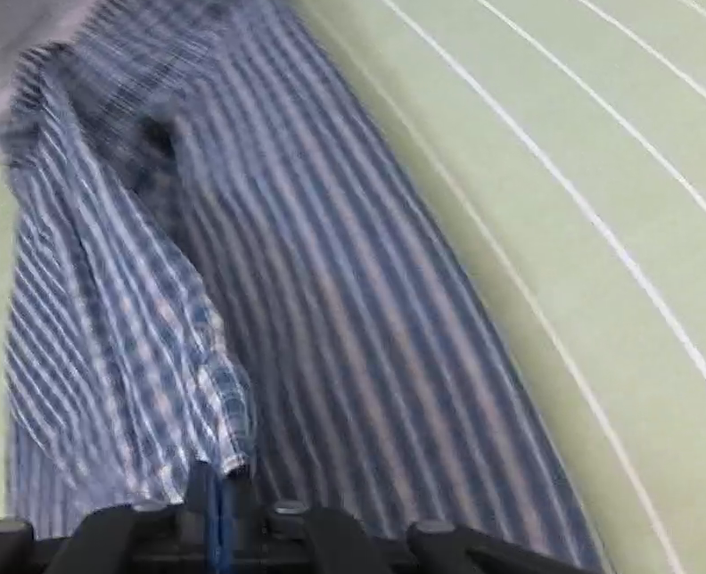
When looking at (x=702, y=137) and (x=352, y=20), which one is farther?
(x=352, y=20)

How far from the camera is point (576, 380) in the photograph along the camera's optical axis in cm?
21.5

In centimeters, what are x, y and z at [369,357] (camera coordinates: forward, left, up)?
(23.2, -0.6, -2.5)

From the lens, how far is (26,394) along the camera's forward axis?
286 millimetres

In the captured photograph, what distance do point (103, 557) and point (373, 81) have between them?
308 mm

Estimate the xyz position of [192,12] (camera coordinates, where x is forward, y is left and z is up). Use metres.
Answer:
(0.417, 0.103, 0.189)

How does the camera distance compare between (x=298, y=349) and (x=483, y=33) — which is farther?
(x=483, y=33)

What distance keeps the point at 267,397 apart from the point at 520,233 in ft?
0.378

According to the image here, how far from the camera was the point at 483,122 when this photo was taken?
0.953 feet

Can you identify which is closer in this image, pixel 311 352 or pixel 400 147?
pixel 311 352

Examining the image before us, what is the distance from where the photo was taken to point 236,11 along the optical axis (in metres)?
0.399

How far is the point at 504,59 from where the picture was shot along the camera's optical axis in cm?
30.1

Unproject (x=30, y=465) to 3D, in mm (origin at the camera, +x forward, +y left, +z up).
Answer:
(263, 142, -80)

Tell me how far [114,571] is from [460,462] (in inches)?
5.65

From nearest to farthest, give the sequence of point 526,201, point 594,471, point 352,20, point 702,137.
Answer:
point 594,471
point 702,137
point 526,201
point 352,20

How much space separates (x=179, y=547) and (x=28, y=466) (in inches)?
8.46

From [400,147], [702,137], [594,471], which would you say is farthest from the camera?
[400,147]

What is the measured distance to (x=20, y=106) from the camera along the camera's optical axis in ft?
1.514

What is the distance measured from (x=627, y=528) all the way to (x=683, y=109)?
159mm

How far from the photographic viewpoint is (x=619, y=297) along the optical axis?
0.220m

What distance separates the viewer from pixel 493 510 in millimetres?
188

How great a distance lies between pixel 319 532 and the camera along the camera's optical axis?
93 millimetres

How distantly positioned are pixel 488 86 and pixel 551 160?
0.190 ft
